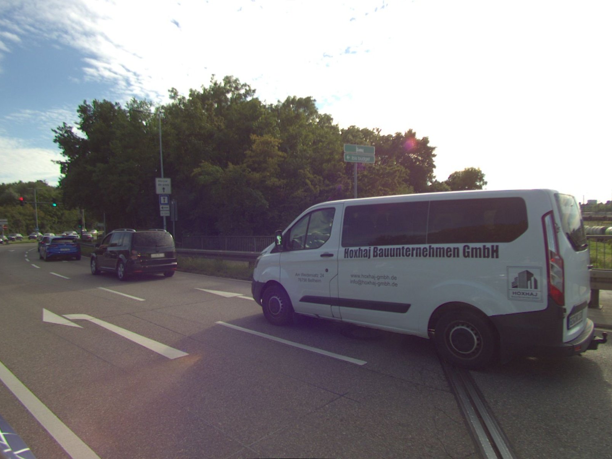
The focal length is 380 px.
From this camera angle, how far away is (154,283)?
1150 centimetres

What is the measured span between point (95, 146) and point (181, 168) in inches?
478

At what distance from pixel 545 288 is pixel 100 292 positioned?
9.70 meters

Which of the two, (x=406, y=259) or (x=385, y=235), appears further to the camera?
(x=385, y=235)

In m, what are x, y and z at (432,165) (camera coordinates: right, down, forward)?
(16.94, -8.32, 51.97)

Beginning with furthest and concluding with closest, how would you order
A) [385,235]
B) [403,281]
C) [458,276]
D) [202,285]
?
[202,285] > [385,235] > [403,281] > [458,276]

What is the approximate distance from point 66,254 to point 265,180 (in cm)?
1202

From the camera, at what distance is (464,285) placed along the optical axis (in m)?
4.11

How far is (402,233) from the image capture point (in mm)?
4702

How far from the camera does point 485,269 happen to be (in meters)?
4.01

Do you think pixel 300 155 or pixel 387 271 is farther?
pixel 300 155

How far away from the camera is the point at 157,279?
12500 mm

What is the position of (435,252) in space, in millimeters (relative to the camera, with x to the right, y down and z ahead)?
(1446, 247, 4333)

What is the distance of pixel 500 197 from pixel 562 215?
0.54 m

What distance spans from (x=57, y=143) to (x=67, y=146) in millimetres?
780

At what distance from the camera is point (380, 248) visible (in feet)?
15.4

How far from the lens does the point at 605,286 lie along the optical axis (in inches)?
143

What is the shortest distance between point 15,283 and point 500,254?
13827 mm

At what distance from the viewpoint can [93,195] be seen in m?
30.4

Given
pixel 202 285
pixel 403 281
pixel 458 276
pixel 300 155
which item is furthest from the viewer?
pixel 300 155

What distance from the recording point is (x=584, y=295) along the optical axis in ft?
11.8

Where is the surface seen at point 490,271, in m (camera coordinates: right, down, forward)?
(1.89, 0.41, 3.97)

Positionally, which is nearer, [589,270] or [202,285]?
[589,270]
